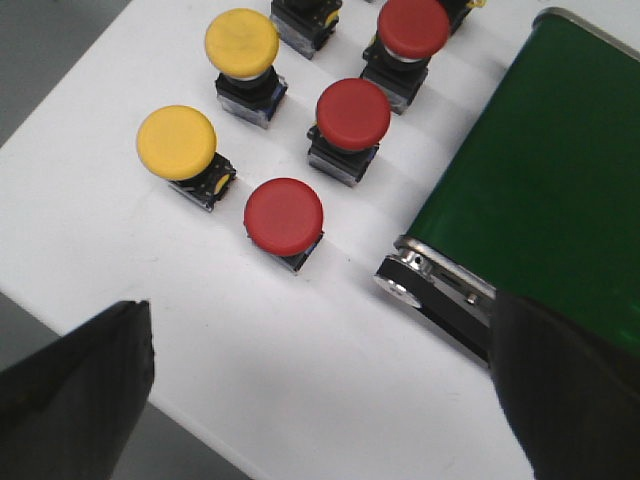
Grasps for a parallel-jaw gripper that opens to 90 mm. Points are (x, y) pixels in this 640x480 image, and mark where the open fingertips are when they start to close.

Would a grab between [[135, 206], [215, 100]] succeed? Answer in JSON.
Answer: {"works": true}

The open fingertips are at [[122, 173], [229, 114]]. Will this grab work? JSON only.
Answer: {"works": true}

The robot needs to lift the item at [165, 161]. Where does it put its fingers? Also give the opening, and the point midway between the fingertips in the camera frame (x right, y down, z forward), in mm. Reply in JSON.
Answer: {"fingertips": [[138, 190], [236, 131]], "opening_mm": 61, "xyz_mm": [-72, -31, 267]}

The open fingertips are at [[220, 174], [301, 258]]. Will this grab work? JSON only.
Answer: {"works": false, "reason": "blocked"}

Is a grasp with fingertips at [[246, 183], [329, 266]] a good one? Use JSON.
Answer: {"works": true}

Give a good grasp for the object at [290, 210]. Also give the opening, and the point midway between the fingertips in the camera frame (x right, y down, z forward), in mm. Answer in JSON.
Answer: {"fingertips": [[227, 233], [340, 221]], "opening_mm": 61, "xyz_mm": [-19, 5, 263]}

